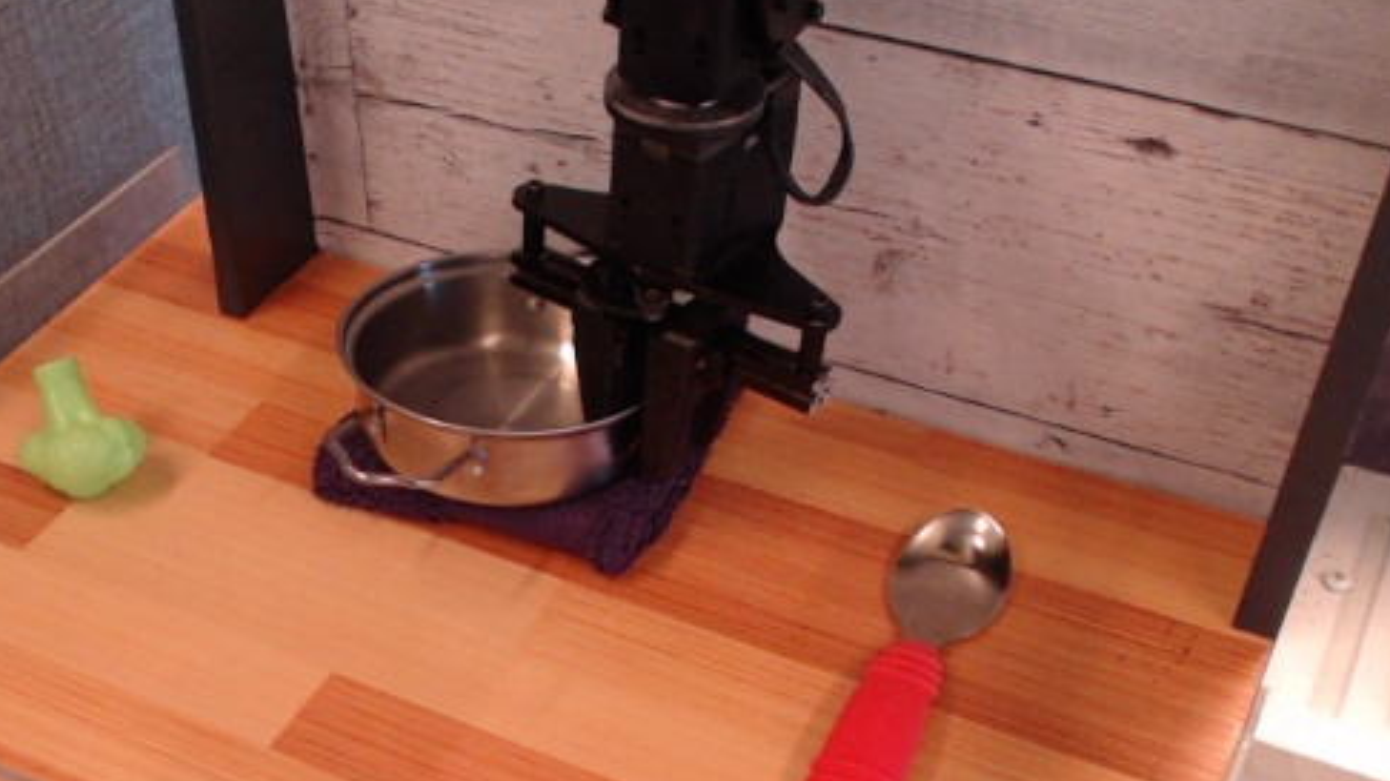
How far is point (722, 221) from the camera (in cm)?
44.8
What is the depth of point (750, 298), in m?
0.445
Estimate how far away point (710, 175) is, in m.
0.433
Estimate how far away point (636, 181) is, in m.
0.443
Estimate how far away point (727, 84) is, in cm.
41.8
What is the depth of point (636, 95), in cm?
42.7
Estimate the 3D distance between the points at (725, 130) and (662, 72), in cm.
2.0
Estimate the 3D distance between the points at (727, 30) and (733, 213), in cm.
5.5
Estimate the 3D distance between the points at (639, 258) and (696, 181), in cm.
3.1
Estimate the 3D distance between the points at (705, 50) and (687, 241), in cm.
5.0
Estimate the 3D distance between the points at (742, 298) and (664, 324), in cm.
3.3
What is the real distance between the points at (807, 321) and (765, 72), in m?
0.066
